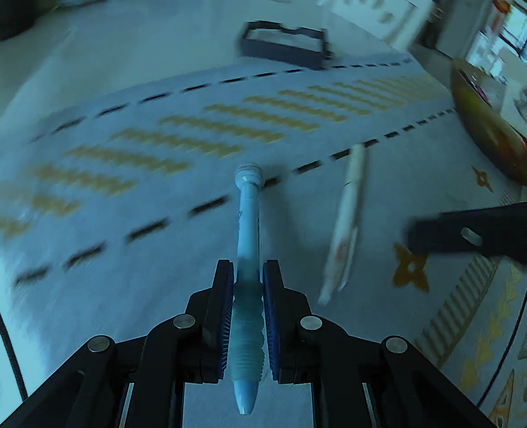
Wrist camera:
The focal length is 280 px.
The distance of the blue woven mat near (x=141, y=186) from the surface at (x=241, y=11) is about 429 mm.
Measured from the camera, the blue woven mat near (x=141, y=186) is 165 mm away.
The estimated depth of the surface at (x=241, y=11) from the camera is 409 mm.
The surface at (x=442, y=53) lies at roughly 3810 mm from the camera.
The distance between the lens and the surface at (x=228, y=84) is 247 mm.
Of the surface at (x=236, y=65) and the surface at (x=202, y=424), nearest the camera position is the surface at (x=202, y=424).
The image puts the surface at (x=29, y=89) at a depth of 202 mm.
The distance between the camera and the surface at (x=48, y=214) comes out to 139 mm.
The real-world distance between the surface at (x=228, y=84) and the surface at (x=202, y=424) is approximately 268 mm.
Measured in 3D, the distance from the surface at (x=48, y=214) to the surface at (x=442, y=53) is 5944 mm.
